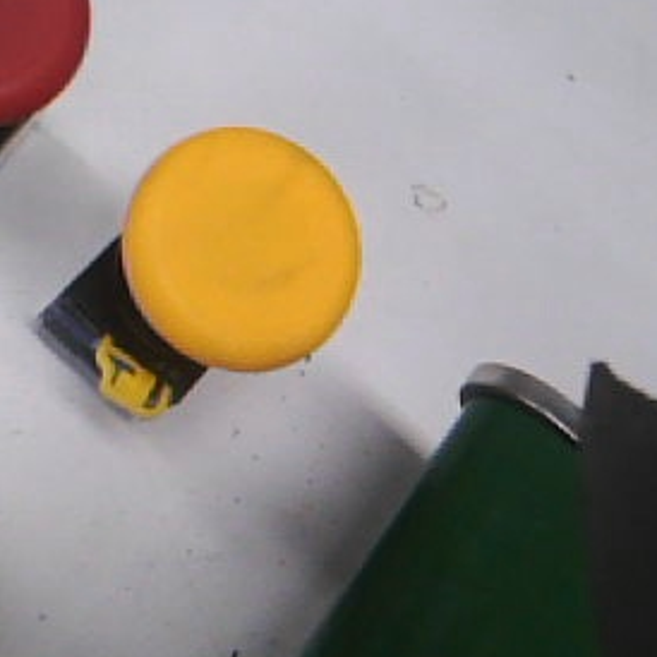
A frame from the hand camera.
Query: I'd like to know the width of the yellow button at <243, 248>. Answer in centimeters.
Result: About 3.7cm.
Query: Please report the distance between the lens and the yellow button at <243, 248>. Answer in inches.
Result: About 7.1in.
